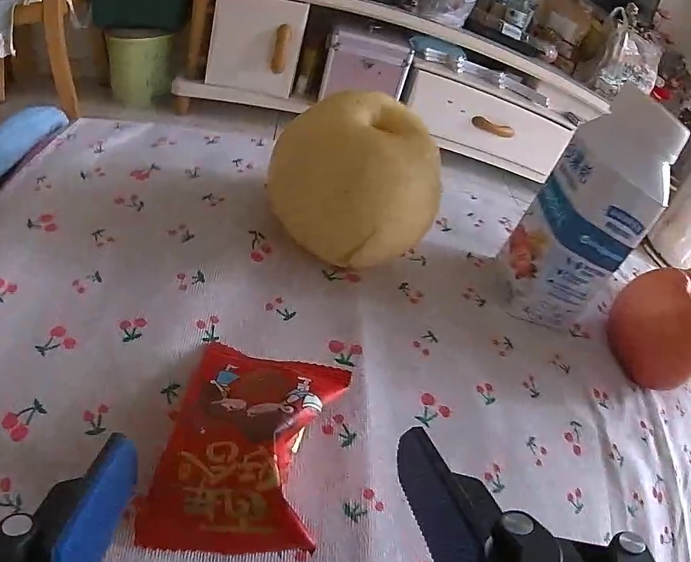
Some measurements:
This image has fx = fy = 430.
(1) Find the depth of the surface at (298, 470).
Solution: 13 cm
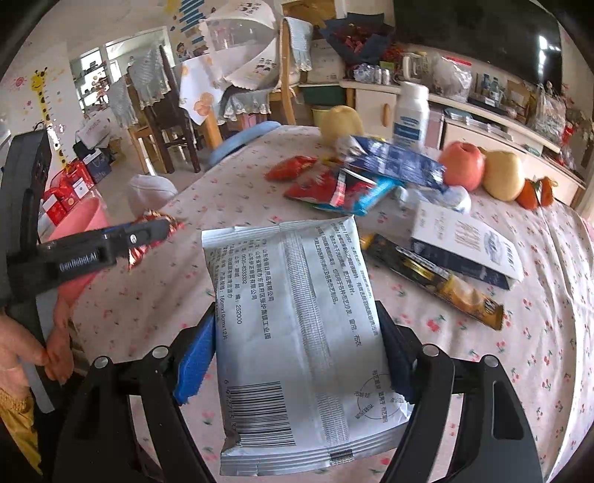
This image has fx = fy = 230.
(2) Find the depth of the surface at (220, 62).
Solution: 91 cm
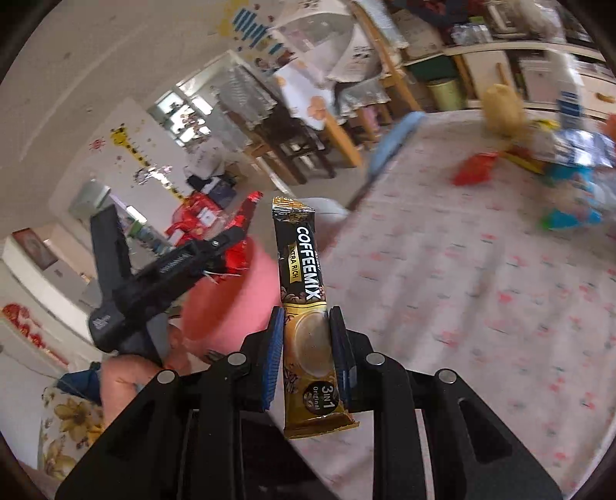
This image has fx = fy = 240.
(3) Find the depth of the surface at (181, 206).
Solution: 285 cm
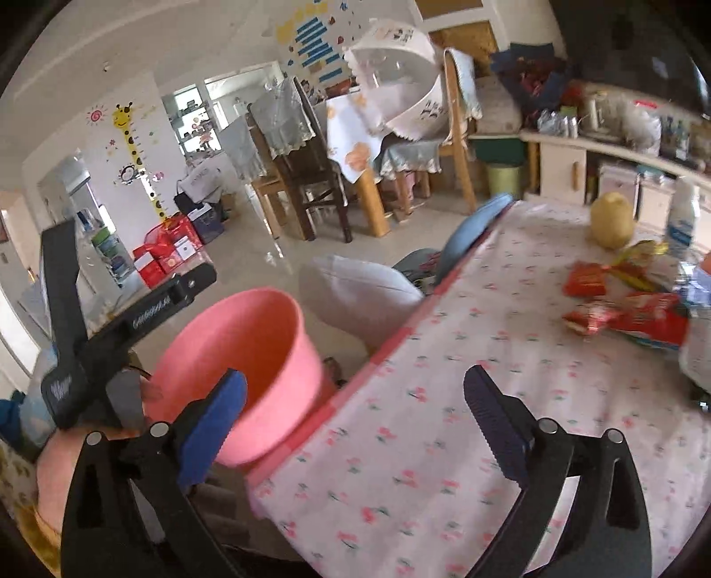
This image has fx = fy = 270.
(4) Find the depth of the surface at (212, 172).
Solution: 259 cm
